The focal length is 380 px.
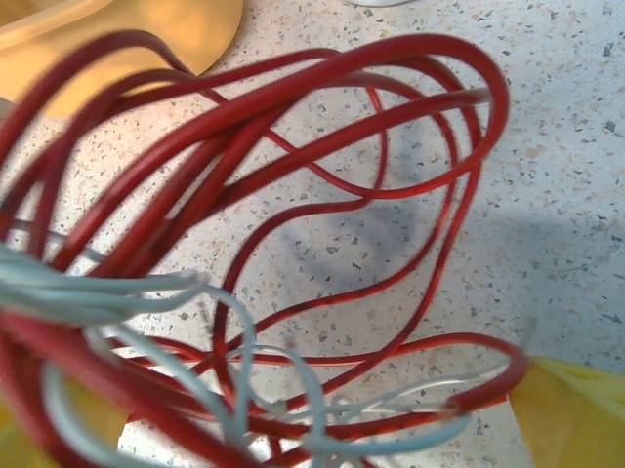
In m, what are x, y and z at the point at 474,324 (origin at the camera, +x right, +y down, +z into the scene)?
(0.056, 0.030, 0.133)

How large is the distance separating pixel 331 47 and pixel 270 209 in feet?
0.27

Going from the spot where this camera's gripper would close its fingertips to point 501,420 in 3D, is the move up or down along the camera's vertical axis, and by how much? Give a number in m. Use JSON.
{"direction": "down", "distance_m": 0.025}

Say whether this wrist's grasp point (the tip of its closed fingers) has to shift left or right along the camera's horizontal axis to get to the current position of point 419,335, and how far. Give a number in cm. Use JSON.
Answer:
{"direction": "right", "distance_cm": 3.6}

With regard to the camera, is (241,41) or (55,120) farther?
(55,120)

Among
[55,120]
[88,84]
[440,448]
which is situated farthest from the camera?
[55,120]

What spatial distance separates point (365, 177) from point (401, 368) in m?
0.07

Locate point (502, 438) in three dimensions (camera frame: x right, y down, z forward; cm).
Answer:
(6.1, 6.5, 12.2)

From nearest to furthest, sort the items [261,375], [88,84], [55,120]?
[261,375]
[88,84]
[55,120]

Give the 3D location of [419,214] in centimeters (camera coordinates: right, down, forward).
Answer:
(4.1, -0.9, 14.7)

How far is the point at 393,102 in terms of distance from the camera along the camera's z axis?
16.2cm

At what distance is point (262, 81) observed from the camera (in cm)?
18.4

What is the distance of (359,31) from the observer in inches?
6.90

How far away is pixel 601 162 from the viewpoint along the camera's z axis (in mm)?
134

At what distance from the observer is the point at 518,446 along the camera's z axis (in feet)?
0.40

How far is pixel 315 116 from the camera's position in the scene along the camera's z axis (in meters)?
0.17

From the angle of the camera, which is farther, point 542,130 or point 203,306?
point 203,306

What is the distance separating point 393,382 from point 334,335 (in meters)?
0.03

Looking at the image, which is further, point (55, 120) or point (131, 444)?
point (55, 120)

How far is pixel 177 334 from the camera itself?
0.16 metres

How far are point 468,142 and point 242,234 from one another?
0.327 feet

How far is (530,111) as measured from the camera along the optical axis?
145 mm

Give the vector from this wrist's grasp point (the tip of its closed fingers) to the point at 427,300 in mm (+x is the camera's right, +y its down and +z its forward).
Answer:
(39, -12, 45)

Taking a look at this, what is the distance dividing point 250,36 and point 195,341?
0.15m

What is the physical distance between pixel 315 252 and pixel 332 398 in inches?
2.20

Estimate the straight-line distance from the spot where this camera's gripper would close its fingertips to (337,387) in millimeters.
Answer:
48

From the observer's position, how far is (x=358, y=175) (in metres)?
0.16
